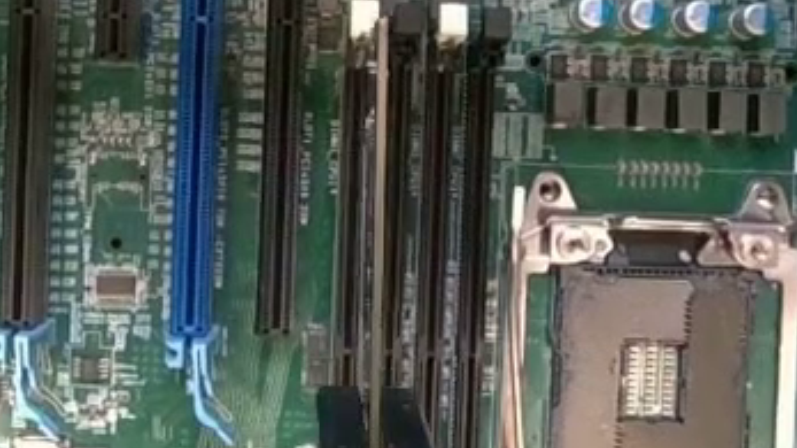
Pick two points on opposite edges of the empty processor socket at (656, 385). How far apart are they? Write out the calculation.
Real size ≈ 4.9 cm
Edges: (554, 378), (744, 391)
Size in the image = sqrt((744 - 554)^2 + (391 - 378)^2) = 190 px
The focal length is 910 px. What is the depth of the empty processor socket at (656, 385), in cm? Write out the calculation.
Distance = focal length * real size / size in the image = 910 * 4.9 / 190 = 23.5 cm
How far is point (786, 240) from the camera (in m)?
0.226
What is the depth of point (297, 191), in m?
0.223
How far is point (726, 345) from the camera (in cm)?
22.6
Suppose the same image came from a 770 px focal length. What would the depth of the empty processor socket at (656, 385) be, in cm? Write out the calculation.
Distance = focal length * real size / size in the image = 770 * 4.9 / 190 = 19.9 cm
